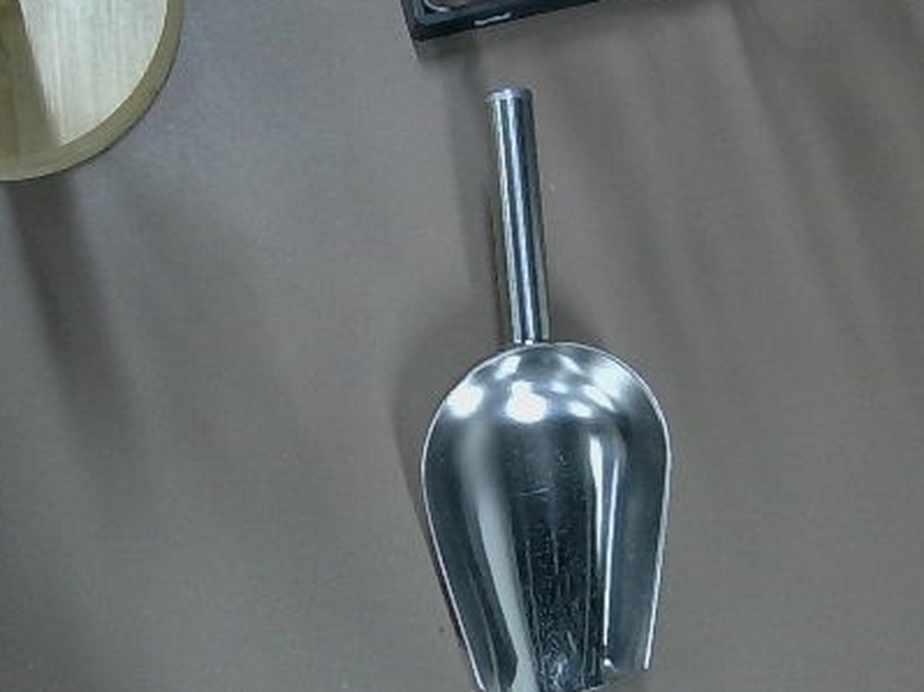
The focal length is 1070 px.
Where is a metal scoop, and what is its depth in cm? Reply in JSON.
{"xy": [545, 447], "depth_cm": 41.3}
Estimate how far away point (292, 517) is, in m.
0.436
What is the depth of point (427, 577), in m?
0.441
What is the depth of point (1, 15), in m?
0.418
